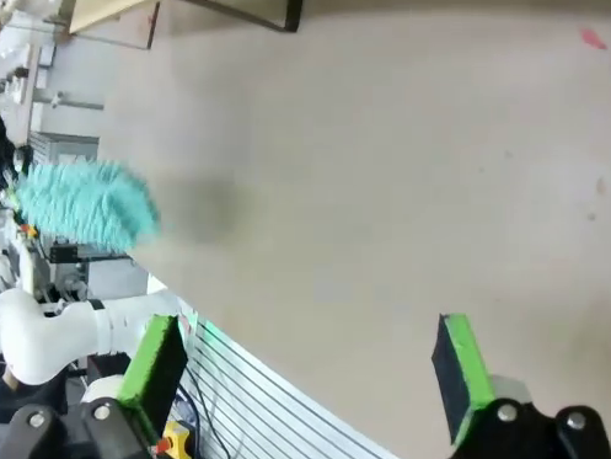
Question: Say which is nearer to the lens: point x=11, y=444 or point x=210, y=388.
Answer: Point x=11, y=444

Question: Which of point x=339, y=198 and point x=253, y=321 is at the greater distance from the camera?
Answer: Point x=253, y=321

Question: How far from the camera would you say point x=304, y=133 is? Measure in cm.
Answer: 47.1cm

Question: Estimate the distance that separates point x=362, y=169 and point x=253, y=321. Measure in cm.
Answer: 23.9cm

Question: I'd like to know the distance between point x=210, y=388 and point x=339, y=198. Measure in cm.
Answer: 59.1cm

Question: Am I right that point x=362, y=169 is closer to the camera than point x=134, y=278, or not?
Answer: Yes

